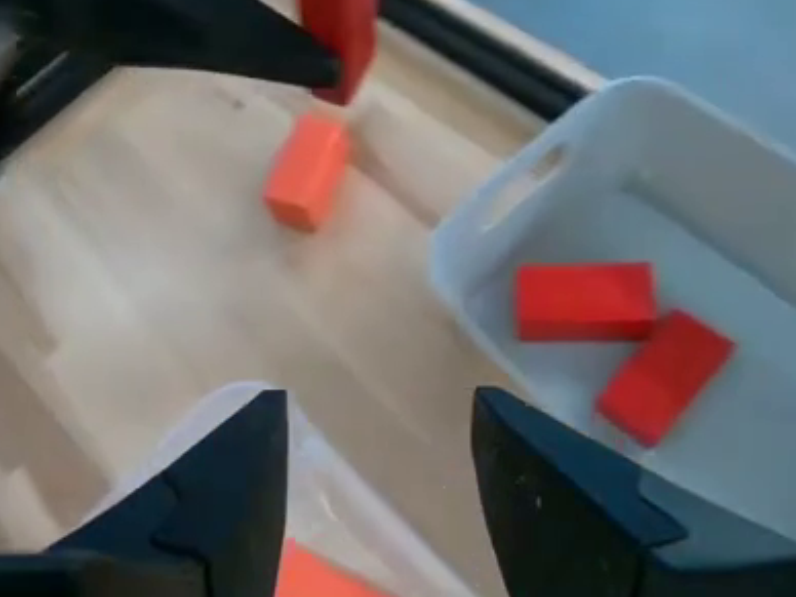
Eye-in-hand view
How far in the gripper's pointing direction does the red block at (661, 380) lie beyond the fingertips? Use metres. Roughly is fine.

0.18 m.

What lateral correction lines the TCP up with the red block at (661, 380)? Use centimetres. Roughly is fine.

14 cm to the right.

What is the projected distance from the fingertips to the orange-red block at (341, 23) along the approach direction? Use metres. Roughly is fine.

0.07 m.

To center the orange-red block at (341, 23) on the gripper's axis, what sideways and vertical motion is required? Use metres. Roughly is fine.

0.01 m to the left, 0.06 m up.

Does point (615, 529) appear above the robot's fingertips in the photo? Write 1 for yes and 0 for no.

0.

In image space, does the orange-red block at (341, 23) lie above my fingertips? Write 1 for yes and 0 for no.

1.

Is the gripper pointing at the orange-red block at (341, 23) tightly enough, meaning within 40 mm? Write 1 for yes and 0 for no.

0

